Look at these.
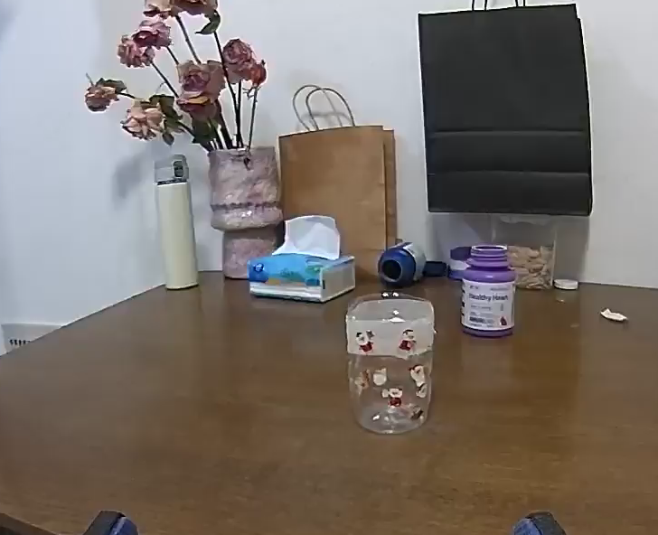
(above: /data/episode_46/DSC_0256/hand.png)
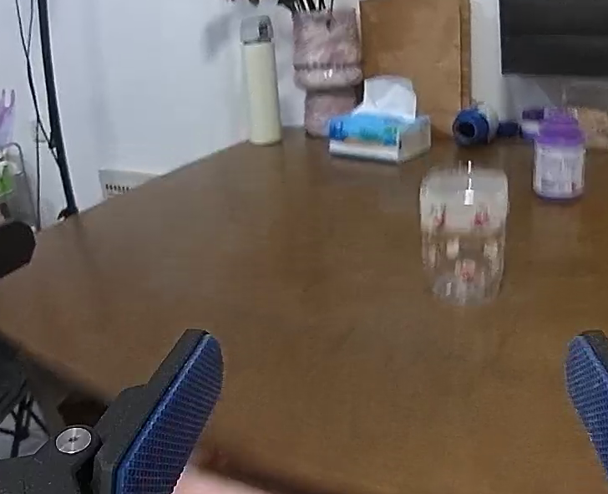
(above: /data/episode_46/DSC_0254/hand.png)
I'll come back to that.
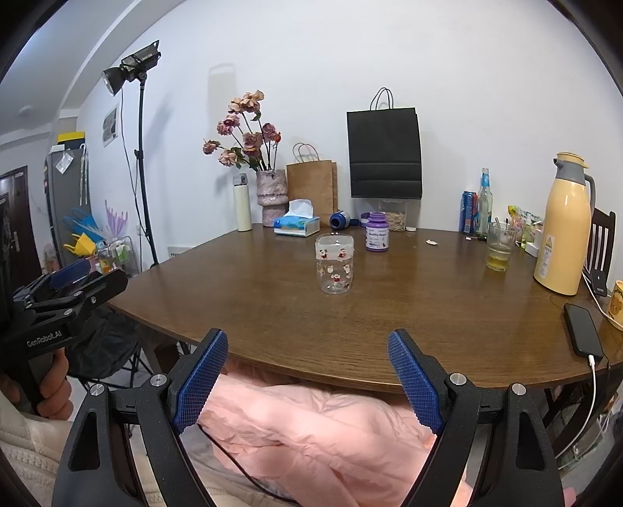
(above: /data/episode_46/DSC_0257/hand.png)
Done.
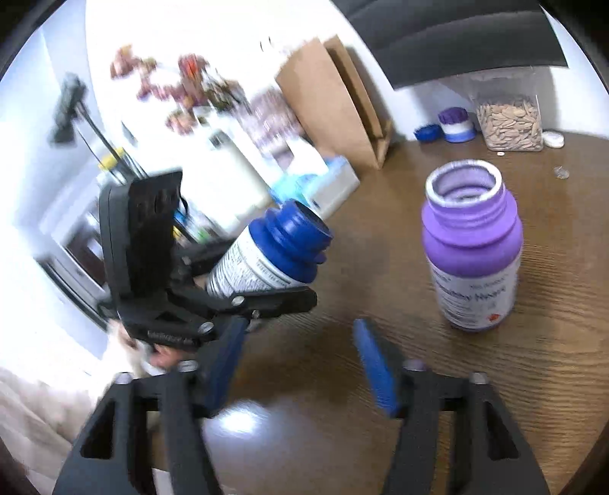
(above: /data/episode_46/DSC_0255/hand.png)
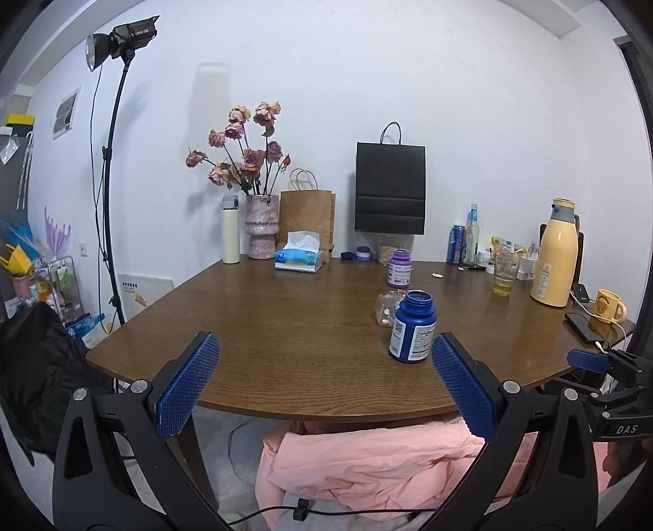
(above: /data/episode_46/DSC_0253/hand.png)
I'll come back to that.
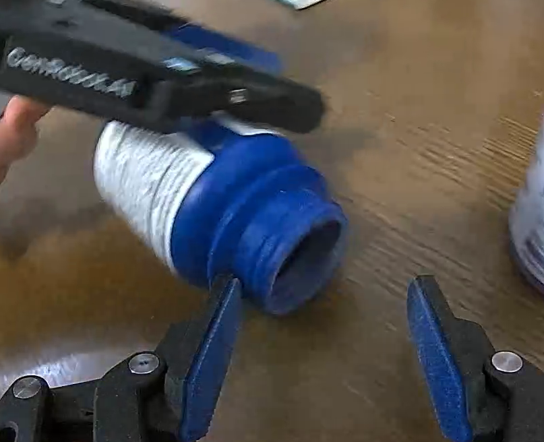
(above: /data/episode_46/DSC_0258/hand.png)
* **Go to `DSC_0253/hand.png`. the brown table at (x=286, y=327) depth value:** 44.0 centimeters
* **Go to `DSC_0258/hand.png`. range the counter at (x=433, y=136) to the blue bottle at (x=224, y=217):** 12.8 centimeters
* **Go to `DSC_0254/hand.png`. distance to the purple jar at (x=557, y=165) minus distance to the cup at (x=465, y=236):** 18.0 centimeters
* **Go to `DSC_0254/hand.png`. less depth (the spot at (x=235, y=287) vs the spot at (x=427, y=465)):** the spot at (x=427, y=465)
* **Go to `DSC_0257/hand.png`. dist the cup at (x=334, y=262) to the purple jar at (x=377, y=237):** 26.4 centimeters
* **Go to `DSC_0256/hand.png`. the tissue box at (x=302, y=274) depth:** 81.1 centimeters
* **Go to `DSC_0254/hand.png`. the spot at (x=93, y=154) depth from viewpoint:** 156.3 centimeters
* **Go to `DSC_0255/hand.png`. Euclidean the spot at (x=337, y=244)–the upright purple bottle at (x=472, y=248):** 20.9 centimeters
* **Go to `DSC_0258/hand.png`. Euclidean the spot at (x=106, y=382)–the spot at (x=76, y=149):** 21.9 centimeters
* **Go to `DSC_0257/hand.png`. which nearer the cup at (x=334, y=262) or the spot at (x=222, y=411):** the spot at (x=222, y=411)
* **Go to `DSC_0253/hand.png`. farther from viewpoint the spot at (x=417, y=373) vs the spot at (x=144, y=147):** the spot at (x=144, y=147)
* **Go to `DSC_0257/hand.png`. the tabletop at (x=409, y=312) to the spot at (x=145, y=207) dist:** 116.7 centimeters
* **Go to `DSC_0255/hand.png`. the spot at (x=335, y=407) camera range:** 14.8 centimeters
